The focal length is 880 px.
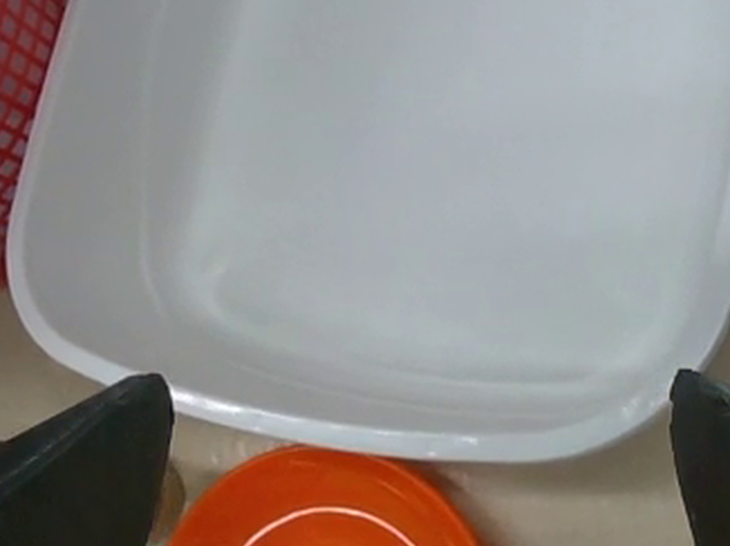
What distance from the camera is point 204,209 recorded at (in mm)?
410

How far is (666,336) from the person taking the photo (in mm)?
303

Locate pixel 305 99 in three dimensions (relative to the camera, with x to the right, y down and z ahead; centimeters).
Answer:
(-2.6, -7.9, 40.6)

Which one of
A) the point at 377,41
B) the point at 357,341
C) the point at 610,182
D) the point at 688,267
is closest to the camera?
the point at 688,267

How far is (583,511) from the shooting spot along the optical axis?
0.305m

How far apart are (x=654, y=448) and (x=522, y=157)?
4.91 inches

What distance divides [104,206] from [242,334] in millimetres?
80

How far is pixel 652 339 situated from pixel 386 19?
19.0 cm

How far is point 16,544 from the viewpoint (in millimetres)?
98

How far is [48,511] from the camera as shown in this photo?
0.105 metres

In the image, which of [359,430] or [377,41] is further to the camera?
[377,41]

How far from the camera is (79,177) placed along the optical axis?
1.224 ft

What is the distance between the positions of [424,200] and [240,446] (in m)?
0.129

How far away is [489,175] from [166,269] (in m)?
0.151

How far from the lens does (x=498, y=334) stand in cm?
33.4

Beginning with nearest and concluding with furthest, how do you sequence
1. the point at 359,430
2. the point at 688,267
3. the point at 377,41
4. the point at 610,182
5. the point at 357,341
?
1. the point at 359,430
2. the point at 688,267
3. the point at 610,182
4. the point at 357,341
5. the point at 377,41

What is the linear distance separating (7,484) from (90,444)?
20mm

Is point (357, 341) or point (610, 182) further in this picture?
point (357, 341)

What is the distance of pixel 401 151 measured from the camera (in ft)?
1.235

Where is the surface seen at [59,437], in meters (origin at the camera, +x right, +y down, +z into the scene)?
(-0.039, 0.021, 0.114)

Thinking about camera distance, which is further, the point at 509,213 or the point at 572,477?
the point at 509,213

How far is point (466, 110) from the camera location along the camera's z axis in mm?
368

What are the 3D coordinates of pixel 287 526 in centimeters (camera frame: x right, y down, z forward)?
(-3.0, 9.9, 34.4)
